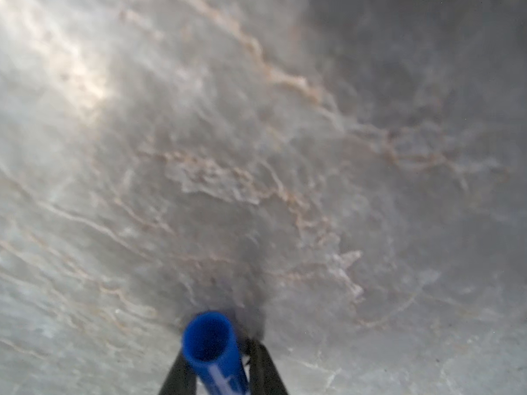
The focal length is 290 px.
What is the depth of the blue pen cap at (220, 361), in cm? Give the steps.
Physical size ≈ 1.4 cm
Edges: (193, 369), (240, 357)
Size in the image = sqrt((240 - 193)^2 + (369 - 357)^2) = 49 px
Depth = focal length * physical size / size in the image = 290 * 1.4 / 49 = 8.3 cm
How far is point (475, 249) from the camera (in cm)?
7.3
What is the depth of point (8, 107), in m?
0.05
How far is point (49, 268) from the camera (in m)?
0.07
